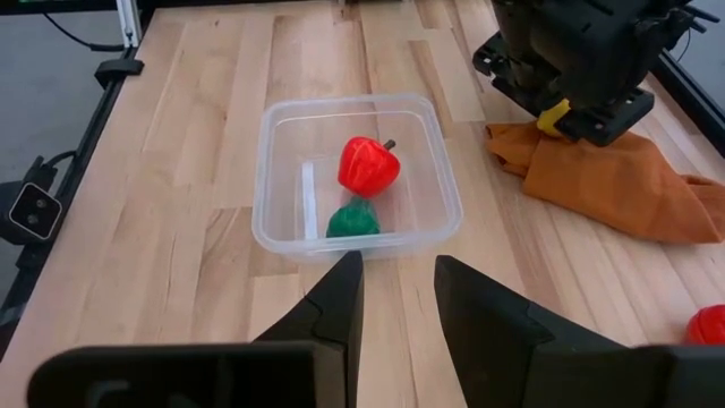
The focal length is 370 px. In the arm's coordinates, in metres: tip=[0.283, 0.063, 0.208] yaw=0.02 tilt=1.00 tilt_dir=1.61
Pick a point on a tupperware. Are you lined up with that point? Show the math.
Tupperware: at (273, 170)
Spot straight below the gripper: (384, 399)
Offset right in the image ≈ -0.097 m
Offset up in the image ≈ 0.181 m
Image right, in the arm's axes = (cos(yaw), sin(yaw)) = (cos(0.02), sin(0.02)) = (1.000, 0.020)
Image up, in the arm's axes = (-sin(yaw), cos(yaw)) = (-0.020, 1.000)
Move = offset right · image right + offset up · image up = -0.097 · (1.000, 0.020) + 0.181 · (-0.020, 1.000) = (-0.101, 0.179) m
Target = tip + move = (0.283, 0.063) + (-0.101, 0.179) = (0.182, 0.242) m
Length of the move = √((-0.101)² + 0.179²) = 0.206 m
Lined up (within 0.02 m)? 0.206 ≥ 0.02, so no
